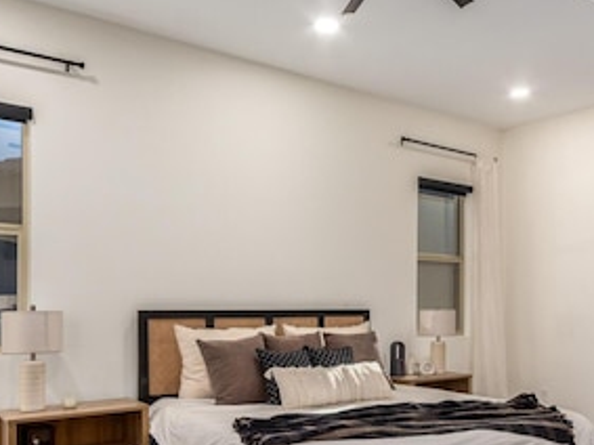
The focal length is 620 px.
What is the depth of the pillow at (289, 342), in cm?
404.3
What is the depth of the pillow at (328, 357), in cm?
406.6
